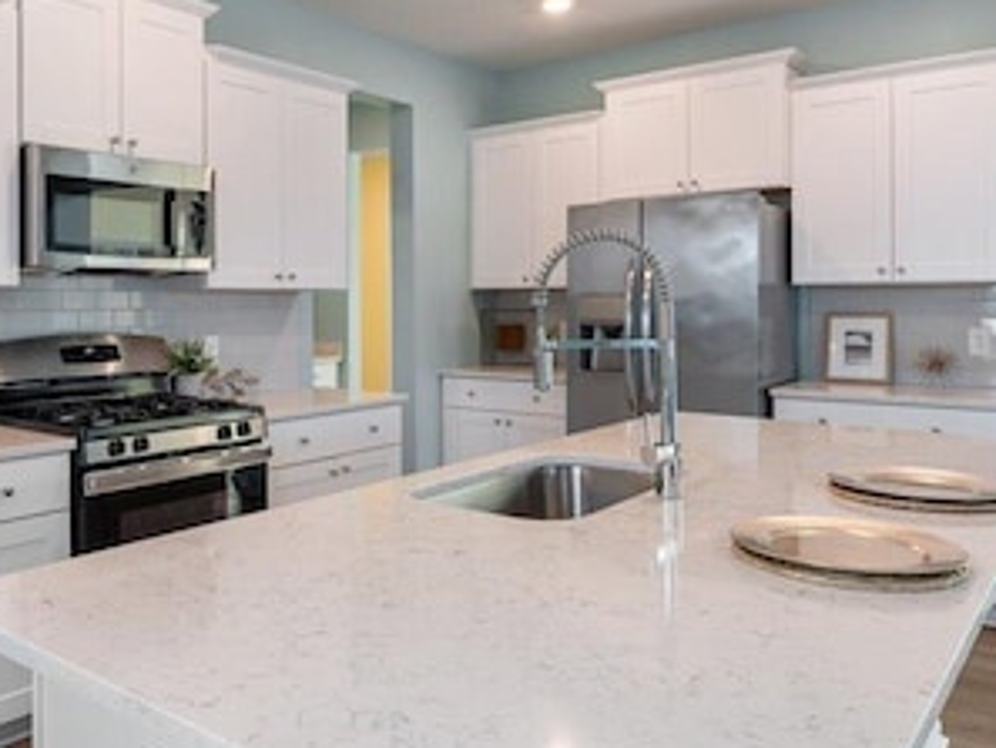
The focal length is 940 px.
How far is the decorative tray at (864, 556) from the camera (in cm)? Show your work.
Opposite edges: (730, 539), (969, 560)
Physical span ≈ 36.2 cm
Span in pixels = √((969 - 730)² + (560 - 539)²) = 240 px
Depth = focal length · physical span / span in pixels = 940 · 36.2 / 240 = 141.8 cm
